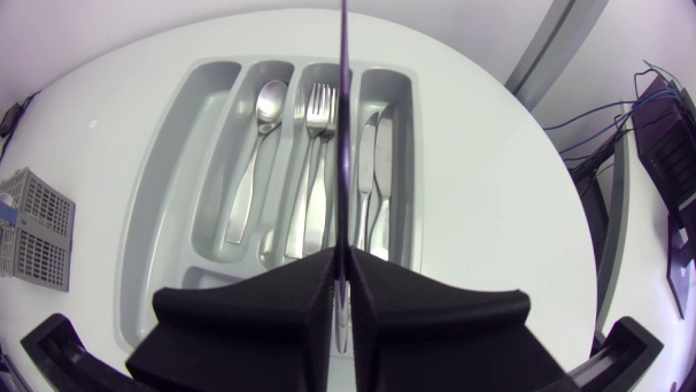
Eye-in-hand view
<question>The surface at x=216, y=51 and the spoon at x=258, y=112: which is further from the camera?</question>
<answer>The surface at x=216, y=51.</answer>
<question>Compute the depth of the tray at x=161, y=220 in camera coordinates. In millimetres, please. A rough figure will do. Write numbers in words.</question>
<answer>Two hundred thirty-nine millimetres.</answer>
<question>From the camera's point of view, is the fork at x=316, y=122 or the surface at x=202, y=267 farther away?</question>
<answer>The fork at x=316, y=122.</answer>
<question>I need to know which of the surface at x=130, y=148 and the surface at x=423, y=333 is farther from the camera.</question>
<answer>The surface at x=130, y=148.</answer>
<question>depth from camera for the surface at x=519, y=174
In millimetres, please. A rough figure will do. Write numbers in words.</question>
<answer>Two hundred ninety-one millimetres.</answer>
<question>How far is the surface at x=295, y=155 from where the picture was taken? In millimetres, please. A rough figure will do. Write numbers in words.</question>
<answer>Two hundred sixty-nine millimetres.</answer>
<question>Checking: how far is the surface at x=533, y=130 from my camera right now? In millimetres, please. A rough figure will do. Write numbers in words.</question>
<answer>Three hundred twenty-four millimetres.</answer>
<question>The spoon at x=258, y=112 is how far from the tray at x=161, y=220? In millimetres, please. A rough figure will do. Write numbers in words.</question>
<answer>One hundred seventy-one millimetres.</answer>
